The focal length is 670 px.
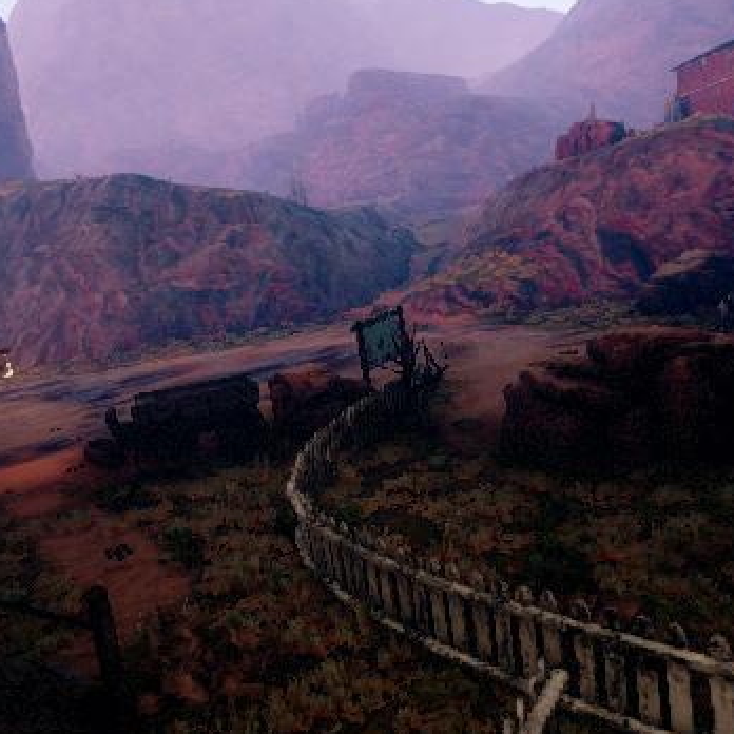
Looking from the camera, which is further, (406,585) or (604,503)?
(604,503)

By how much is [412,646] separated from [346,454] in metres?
5.70

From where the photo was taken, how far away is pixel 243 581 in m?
8.63

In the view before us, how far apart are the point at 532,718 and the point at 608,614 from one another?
1.22 meters

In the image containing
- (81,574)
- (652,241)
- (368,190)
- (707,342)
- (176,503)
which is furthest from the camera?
(368,190)

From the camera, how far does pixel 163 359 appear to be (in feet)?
118

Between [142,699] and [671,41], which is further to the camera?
[671,41]

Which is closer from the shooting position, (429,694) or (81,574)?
(429,694)

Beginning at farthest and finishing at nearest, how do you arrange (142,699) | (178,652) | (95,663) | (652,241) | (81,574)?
(652,241)
(81,574)
(95,663)
(178,652)
(142,699)

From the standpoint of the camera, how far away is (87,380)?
31.9m

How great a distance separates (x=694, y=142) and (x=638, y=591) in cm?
3506

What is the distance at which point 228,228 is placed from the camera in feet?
150

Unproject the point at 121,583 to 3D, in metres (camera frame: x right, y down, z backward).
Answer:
(-3.48, 3.03, -9.35)

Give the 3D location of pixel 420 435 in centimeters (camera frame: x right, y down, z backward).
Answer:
(111, 145, -1454)

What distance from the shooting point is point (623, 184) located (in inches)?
1457

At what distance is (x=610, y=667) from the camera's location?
18.0 ft

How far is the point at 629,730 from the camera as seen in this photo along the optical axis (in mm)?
5387

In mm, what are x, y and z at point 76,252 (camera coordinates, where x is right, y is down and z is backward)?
(-20468, -8123, -46189)

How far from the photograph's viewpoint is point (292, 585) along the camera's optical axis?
27.4 feet

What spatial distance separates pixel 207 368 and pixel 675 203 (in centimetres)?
2453

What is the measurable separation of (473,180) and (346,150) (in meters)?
15.5

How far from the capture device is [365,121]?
257 feet

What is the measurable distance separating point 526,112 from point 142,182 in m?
46.0
